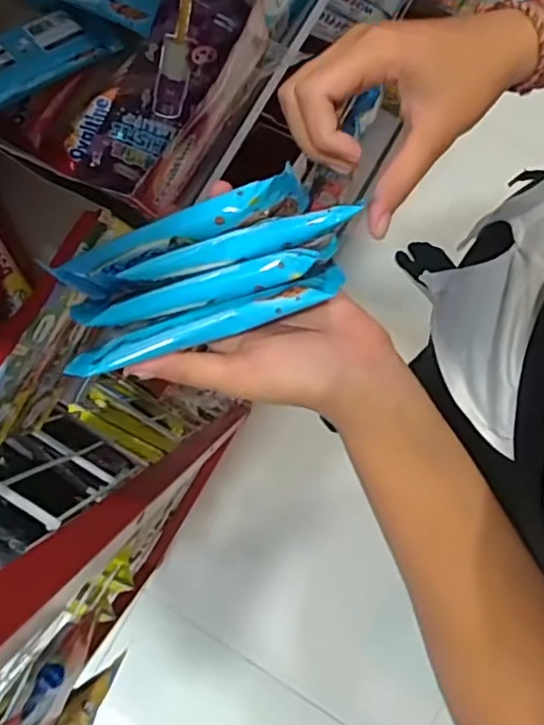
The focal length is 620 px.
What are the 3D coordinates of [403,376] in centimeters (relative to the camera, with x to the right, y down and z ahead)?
(6.7, 0.5, 31.9)

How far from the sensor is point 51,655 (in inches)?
14.84

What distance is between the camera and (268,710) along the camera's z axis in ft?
4.431

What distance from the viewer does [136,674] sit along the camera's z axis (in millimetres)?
1369

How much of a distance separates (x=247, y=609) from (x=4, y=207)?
114.5cm

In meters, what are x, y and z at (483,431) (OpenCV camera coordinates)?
(0.127, 0.038, 0.380)

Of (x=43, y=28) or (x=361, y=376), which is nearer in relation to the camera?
(x=361, y=376)

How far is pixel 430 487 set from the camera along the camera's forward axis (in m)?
0.311

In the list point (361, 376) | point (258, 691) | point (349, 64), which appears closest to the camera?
point (349, 64)

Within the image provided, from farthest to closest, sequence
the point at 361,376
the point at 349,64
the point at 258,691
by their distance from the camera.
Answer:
the point at 258,691 → the point at 361,376 → the point at 349,64

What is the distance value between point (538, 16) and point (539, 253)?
0.141m

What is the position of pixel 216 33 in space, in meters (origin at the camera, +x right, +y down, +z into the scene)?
(-0.035, -0.203, 0.349)

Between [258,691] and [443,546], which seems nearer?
[443,546]

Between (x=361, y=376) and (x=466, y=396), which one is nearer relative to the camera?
(x=361, y=376)

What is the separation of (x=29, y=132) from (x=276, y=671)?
48.18 inches

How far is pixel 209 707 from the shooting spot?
1370 millimetres

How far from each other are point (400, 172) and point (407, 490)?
15.4cm

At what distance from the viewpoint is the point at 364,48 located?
254 mm

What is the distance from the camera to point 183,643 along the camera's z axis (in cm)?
136.1

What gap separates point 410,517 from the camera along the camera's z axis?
12.45 inches

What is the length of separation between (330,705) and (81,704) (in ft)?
3.237

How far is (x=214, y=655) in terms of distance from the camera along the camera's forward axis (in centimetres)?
136.1

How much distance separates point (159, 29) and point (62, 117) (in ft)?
0.291
